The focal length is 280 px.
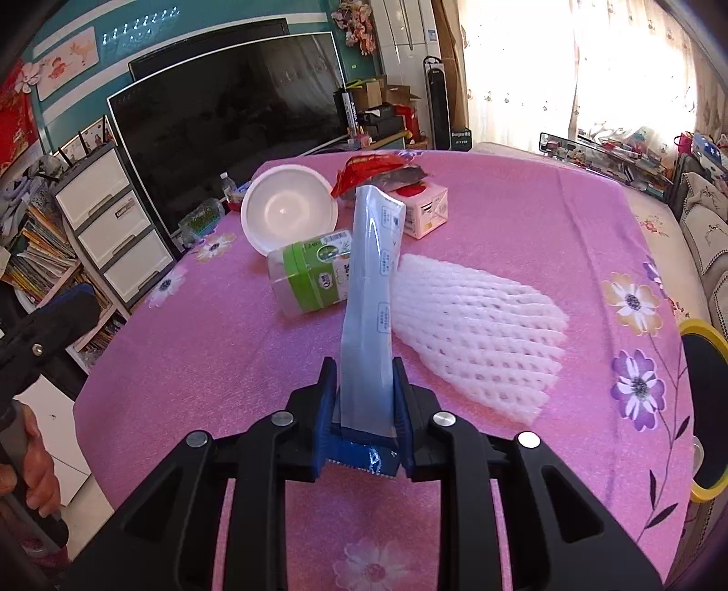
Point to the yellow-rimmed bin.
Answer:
[703, 409]

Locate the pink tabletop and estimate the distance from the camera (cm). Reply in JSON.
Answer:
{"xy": [501, 204], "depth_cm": 28.2}

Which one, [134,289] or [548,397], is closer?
[548,397]

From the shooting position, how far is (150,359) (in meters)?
0.219

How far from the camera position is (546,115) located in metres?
1.670

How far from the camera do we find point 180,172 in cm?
108.3

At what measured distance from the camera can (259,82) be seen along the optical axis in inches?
45.58

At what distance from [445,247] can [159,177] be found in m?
1.397

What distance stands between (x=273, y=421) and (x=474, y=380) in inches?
4.56

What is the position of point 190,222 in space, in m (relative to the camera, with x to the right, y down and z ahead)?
(-0.809, -0.358, 1.119)

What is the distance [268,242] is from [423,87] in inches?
90.95

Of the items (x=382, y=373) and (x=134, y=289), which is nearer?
(x=382, y=373)

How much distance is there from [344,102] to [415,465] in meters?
2.024

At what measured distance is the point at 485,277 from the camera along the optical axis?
18.4cm

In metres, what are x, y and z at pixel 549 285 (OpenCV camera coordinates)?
(0.157, -0.010, 0.195)

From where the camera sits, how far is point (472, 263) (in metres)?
0.228

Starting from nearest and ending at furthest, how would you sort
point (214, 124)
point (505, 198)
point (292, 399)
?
point (292, 399)
point (505, 198)
point (214, 124)

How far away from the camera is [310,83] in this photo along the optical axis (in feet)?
4.564

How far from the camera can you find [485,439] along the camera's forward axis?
0.236 feet

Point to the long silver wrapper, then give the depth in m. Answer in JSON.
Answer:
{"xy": [371, 291], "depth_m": 0.105}
